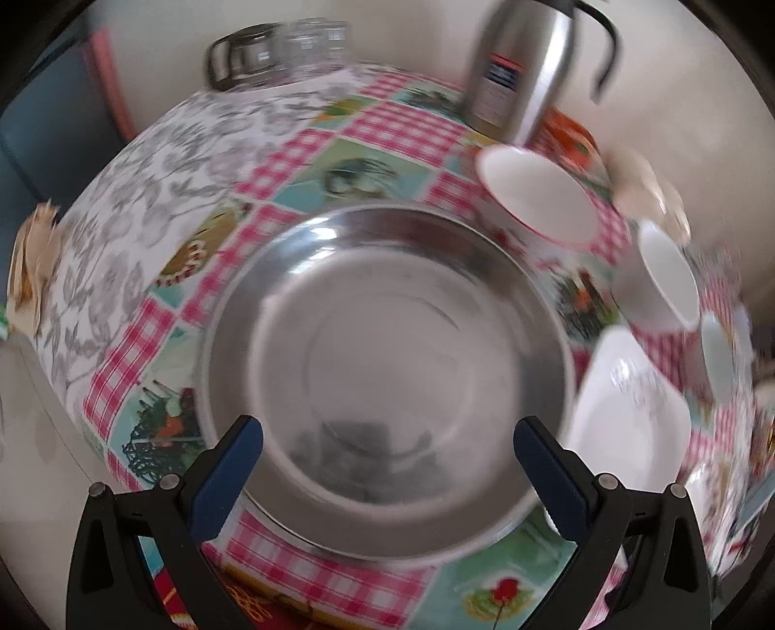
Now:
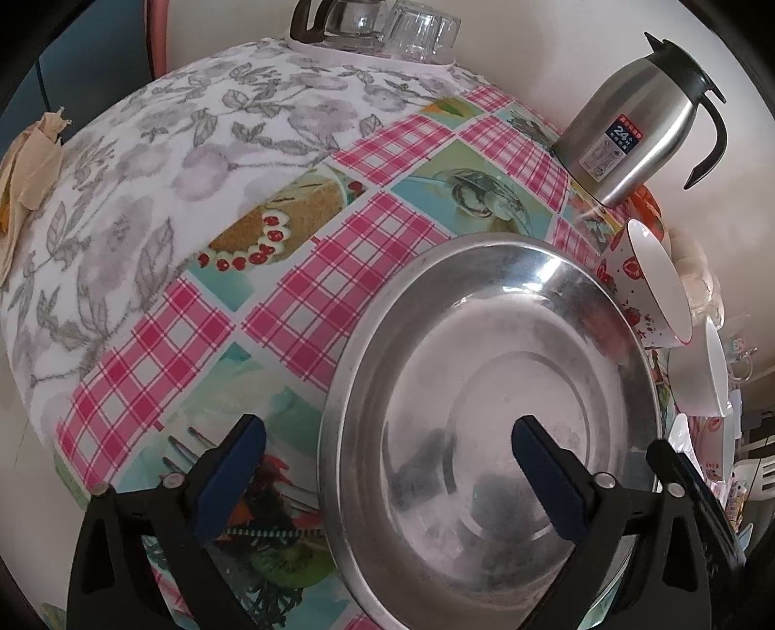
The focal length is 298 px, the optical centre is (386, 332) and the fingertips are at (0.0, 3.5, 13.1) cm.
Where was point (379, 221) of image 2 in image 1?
[260, 226]
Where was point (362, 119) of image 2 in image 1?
[259, 150]
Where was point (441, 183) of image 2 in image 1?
[314, 181]
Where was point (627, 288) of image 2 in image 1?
[487, 212]
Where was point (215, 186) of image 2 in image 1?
[162, 233]
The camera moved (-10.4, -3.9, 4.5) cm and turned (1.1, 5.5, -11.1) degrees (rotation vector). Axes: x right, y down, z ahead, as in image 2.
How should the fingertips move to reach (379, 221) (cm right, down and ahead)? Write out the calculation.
Same point in image 1: (260, 226)
Lens distortion: too large to triangulate
Estimated depth ≈ 17.1 cm
Right of the camera ≈ -0.4 cm
Down from the camera ≈ -6.7 cm
Offset = (right, down, depth) - fingertips = (-0.4, -6.7, 17.1) - (0.0, 3.5, 13.1) = (-0.4, -10.2, 4.0) cm
Between the fingers? no
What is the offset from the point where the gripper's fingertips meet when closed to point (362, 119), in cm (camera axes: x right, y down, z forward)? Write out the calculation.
Same point in image 1: (259, 150)
Lens distortion: too large to triangulate
Estimated depth ≈ 20.8 cm
Right of the camera ≈ -2.1 cm
Down from the camera ≈ -18.4 cm
Offset = (right, down, depth) - fingertips = (-2.1, -18.4, 20.8) - (0.0, 3.5, 13.1) = (-2.1, -21.9, 7.7) cm
Between the fingers? no
